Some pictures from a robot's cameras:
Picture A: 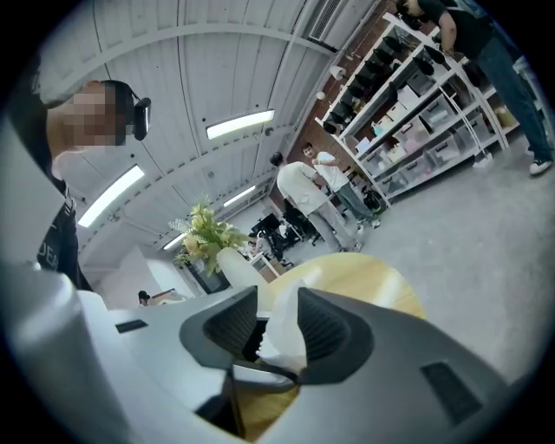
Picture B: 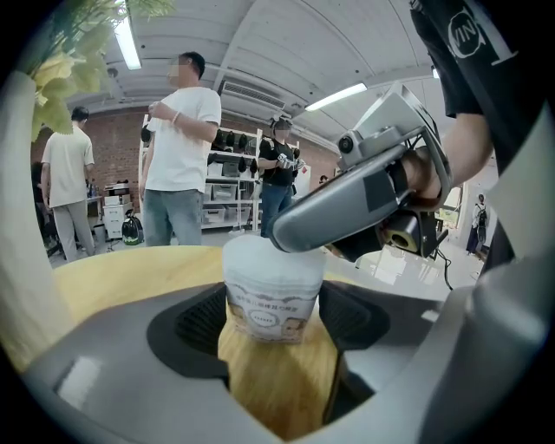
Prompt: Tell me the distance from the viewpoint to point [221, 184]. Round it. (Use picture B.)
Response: About 2.1 metres from the camera.

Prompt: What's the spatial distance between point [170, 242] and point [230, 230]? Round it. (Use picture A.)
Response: I'd say 4.0 metres.

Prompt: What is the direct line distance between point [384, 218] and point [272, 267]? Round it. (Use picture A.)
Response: I get 2.1 metres.

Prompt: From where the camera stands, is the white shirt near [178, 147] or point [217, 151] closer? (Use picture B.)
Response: The white shirt near [178, 147] is closest.

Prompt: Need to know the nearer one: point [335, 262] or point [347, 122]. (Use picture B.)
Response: point [335, 262]

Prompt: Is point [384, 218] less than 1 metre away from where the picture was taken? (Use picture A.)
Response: no

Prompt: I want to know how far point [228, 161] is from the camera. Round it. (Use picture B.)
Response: About 2.4 metres.

